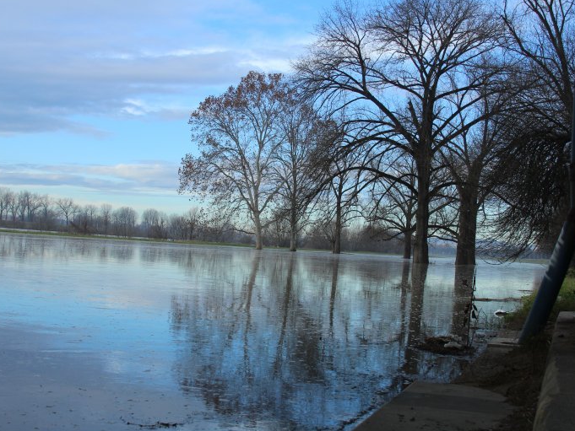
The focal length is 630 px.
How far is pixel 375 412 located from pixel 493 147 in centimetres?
1383

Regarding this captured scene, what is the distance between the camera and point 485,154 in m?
19.5

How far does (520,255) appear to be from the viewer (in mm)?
17730

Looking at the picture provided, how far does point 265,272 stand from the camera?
23.0 m

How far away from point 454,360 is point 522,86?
40.5 feet

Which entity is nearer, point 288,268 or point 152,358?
point 152,358

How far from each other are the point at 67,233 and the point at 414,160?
51.3 metres

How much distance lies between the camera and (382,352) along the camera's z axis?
329 inches

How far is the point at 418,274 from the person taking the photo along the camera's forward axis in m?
26.2

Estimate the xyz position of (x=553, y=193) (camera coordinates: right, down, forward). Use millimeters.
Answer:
(6347, -524, 15042)

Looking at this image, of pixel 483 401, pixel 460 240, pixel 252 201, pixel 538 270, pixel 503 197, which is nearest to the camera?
pixel 483 401

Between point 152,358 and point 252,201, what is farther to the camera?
point 252,201

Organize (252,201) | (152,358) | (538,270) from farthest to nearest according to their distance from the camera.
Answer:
(252,201)
(538,270)
(152,358)

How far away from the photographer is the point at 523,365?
23.9ft

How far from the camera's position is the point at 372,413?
214 inches

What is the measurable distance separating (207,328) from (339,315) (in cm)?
336

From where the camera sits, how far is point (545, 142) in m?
14.9

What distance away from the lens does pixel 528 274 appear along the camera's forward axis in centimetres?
3666

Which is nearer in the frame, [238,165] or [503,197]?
[503,197]

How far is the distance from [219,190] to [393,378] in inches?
1786

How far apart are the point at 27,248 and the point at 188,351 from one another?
895 inches

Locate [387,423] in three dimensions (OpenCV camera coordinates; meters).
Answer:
(0.79, 1.64, 4.93)

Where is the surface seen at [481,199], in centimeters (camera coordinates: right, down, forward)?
(615, -51, 1991)
